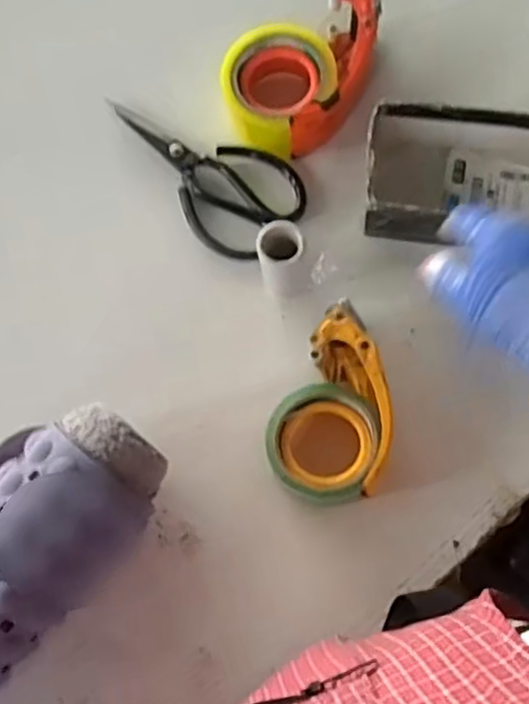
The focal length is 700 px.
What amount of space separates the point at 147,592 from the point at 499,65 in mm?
606

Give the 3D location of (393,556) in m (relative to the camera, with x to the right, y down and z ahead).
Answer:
(0.109, 0.173, 0.563)

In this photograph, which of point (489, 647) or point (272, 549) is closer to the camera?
point (489, 647)

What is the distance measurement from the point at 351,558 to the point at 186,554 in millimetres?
140

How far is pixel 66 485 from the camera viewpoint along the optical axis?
0.51 m

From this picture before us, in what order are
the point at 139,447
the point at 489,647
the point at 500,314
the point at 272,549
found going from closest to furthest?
1. the point at 489,647
2. the point at 500,314
3. the point at 139,447
4. the point at 272,549

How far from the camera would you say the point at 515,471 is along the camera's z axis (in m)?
0.57

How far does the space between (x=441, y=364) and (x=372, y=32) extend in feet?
1.00

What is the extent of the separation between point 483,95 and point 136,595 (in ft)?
1.93

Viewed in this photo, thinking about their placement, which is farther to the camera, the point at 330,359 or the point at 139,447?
the point at 330,359

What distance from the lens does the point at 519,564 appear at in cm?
102.6

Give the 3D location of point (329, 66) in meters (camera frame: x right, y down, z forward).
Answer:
(0.061, -0.250, 0.656)

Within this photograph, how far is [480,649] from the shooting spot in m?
0.26

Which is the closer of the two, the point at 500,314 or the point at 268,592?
the point at 500,314

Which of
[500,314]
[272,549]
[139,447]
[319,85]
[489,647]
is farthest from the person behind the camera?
[319,85]

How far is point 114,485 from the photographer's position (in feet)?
1.70

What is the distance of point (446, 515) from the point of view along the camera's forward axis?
0.57 m

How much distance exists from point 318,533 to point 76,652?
22.1 centimetres

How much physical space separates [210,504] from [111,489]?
3.93 inches

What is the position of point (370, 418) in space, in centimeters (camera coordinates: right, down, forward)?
(8.8, 5.5, 56.2)

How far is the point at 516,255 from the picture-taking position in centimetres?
46.0

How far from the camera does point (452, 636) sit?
275mm

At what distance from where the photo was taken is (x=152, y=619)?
563 mm
